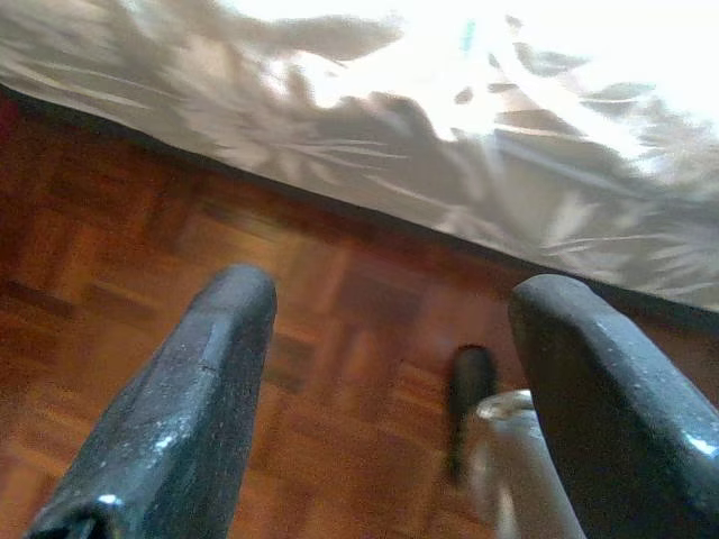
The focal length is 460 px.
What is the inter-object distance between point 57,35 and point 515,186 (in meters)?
0.38

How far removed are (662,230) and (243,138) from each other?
0.35 meters

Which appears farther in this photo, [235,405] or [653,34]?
[653,34]

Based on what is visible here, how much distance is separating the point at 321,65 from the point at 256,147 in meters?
0.14

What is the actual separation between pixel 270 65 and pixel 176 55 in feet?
0.26

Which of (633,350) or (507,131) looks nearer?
(633,350)

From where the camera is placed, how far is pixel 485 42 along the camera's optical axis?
0.27 m

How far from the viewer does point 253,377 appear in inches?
3.21

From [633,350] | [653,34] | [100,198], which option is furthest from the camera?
[100,198]

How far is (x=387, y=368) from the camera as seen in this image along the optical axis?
672 mm

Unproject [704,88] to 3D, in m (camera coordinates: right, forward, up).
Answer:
(0.204, 0.264, 0.109)

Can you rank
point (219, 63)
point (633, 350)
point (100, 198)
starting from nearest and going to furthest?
point (633, 350) < point (219, 63) < point (100, 198)

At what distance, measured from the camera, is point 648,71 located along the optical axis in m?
0.27

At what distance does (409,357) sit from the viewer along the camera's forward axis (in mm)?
673

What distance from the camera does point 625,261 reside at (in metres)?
0.40

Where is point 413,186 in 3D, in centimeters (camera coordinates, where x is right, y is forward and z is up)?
(4.4, 38.3, 7.1)

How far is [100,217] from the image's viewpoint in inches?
31.45

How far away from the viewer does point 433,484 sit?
65.5 cm

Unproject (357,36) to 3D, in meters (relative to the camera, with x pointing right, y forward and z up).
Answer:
(-0.002, 0.282, 0.148)

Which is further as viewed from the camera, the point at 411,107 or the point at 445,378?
the point at 445,378

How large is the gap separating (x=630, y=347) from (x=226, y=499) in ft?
0.22

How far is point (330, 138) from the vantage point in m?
0.35

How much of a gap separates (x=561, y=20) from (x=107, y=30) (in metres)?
0.31
